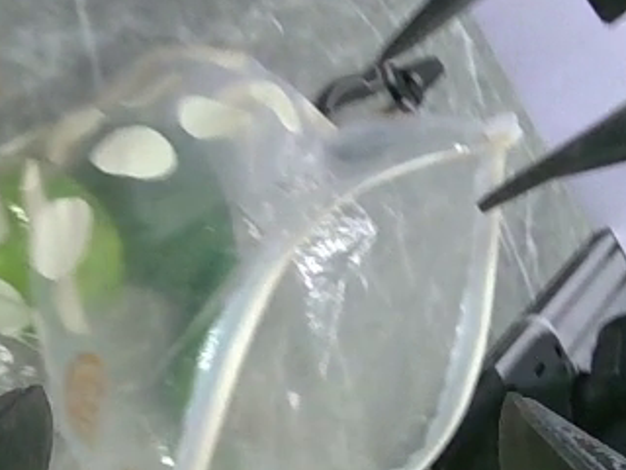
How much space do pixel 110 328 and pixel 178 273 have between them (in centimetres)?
3.2

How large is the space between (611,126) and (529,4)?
0.544 m

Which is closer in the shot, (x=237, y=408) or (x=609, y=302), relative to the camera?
(x=237, y=408)

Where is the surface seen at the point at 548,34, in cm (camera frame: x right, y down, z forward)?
(21.2, -17.8, 77.7)

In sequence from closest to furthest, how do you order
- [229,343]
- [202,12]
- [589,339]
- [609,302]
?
[229,343] → [202,12] → [589,339] → [609,302]

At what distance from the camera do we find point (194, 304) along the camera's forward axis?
259mm

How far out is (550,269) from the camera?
731mm

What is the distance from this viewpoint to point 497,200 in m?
0.303

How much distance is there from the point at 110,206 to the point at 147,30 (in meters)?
0.250

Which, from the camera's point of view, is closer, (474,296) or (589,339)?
(474,296)

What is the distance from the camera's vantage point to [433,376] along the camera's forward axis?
30.6 centimetres

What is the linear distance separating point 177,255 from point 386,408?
0.089 metres

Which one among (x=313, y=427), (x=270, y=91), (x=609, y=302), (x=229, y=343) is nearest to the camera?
(x=229, y=343)

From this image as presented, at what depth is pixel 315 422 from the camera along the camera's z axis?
26.7 cm

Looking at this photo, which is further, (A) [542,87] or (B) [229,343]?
(A) [542,87]

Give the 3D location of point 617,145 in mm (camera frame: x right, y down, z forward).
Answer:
(97, -28, 271)

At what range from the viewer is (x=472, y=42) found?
77.5 cm

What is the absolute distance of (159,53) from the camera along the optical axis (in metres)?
0.515

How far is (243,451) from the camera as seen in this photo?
247 mm

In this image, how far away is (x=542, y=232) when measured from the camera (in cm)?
74.6

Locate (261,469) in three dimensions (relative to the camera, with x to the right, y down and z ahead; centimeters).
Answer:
(-1.6, 7.1, 25.1)

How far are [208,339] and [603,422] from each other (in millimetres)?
356

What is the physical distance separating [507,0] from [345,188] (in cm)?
56.1
